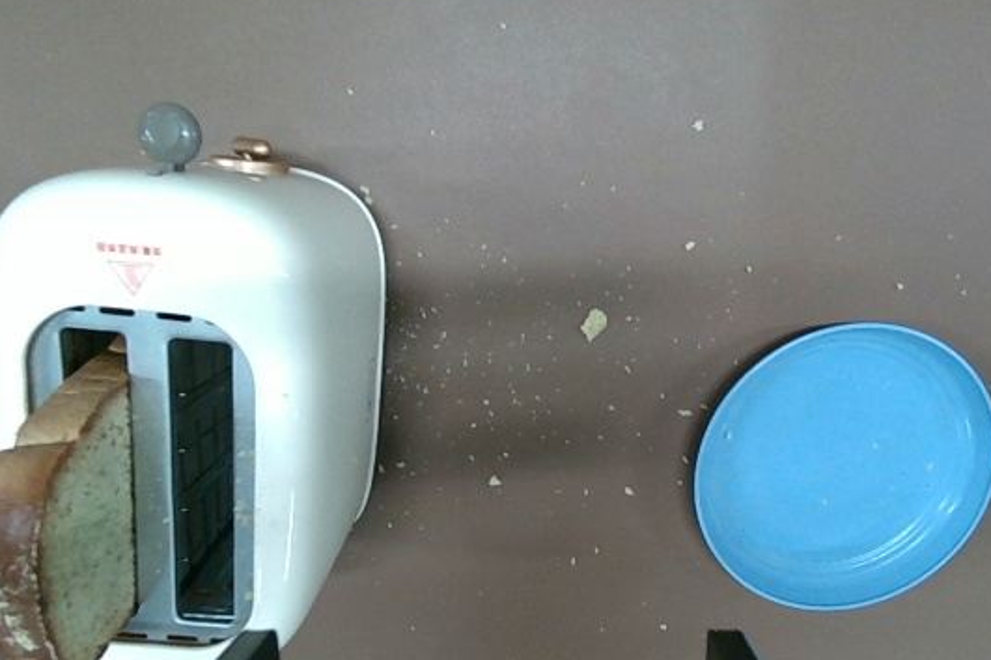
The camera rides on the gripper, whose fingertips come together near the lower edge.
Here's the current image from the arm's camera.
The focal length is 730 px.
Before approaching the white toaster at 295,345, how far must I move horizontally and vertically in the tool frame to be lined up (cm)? Left: 8.8 cm / up: 6.1 cm
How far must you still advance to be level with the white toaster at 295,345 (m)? About 0.128 m
